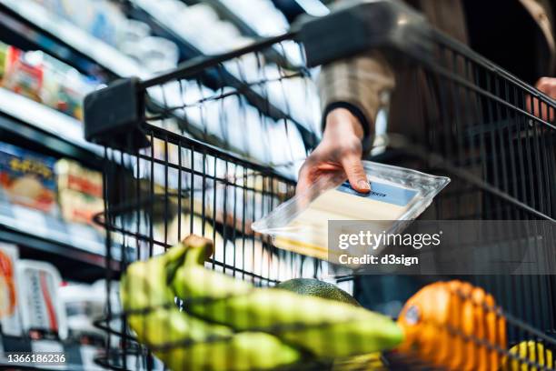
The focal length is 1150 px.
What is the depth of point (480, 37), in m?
1.371
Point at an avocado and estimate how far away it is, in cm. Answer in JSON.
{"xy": [317, 289], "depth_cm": 98.5}
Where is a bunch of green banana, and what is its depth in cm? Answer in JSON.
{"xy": [281, 312], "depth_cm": 84.3}
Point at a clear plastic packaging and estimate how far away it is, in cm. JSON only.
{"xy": [350, 205], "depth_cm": 104.2}
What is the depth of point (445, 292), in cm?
85.0
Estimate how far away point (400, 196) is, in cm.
103.6
